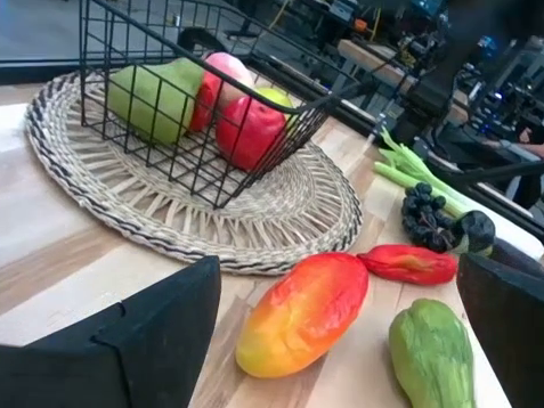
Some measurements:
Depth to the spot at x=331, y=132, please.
The distance between the lens and the spot at x=331, y=132 is 688 millimeters.
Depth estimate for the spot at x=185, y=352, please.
The spot at x=185, y=352 lies at roughly 85 millimeters from the camera.
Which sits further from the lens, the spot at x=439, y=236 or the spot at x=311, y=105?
Given the spot at x=311, y=105 and the spot at x=439, y=236, the farther one from the lens is the spot at x=439, y=236.
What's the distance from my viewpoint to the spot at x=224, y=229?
From the look of it, the spot at x=224, y=229 is 342 millimeters from the camera.
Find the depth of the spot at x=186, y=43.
The z-distance from the camera to the spot at x=186, y=43 is 702 millimeters.
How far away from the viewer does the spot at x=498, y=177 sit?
From the lens, the spot at x=498, y=177 is about 688 millimeters away.
